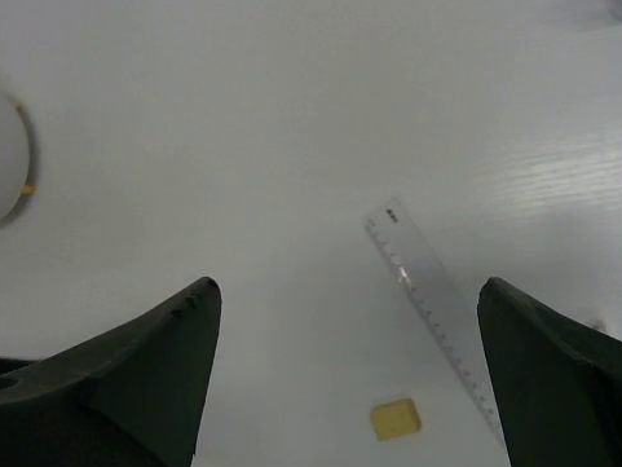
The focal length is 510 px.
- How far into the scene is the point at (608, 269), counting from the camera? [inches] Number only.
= 12.1
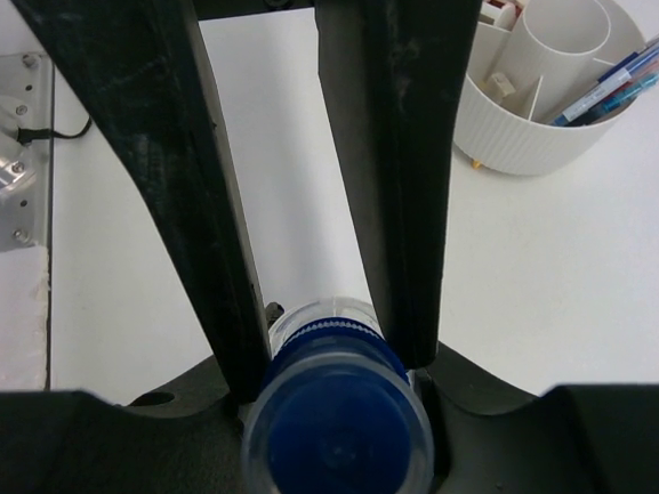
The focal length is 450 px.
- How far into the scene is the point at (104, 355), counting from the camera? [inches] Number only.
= 13.9
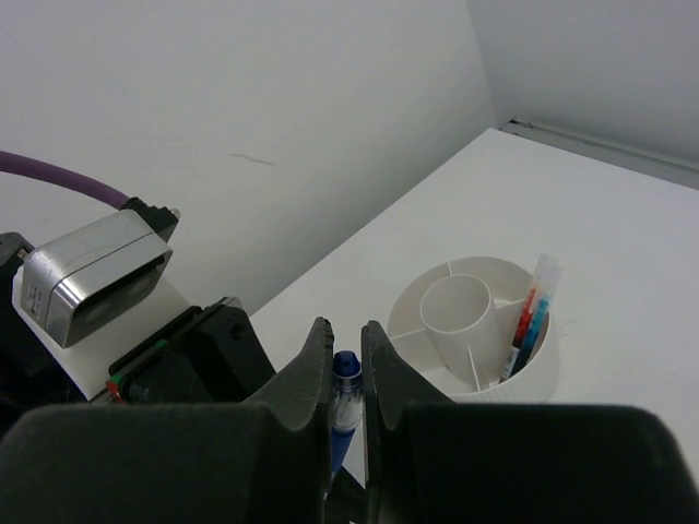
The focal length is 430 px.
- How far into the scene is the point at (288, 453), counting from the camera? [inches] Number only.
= 1.8
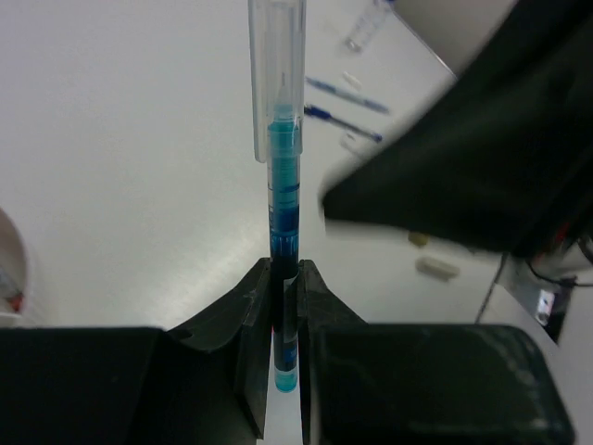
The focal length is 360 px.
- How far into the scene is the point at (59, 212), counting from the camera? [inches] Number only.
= 12.2
